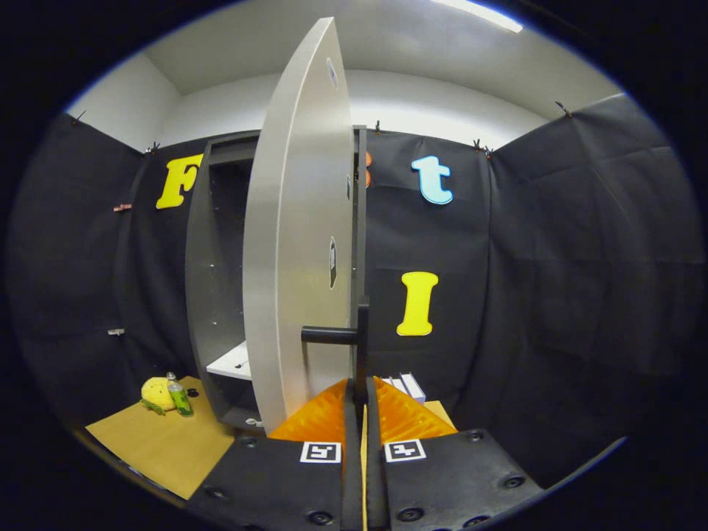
If I'm looking through this camera, how far away is the surface at (405, 262)?
Answer:
It's about 891 mm away.
How far does the camera sit from the point located at (216, 280)?
Answer:
Estimated at 549 mm.
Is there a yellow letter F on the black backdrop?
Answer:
Yes, on the left side.
closest to cam between the surface at (481, 192) and the surface at (244, 405)?
Answer:
That's the surface at (244, 405).
Tell me the distance from the viewpoint to the surface at (496, 399).
Answer:
The depth is 727 mm.
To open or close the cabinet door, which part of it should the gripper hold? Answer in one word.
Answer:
Handle
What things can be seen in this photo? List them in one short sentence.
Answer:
There is a cabinet with an open door, colourful letters on black curtains, a small green bottle, a yellow round object and a black gripper with orange parts.
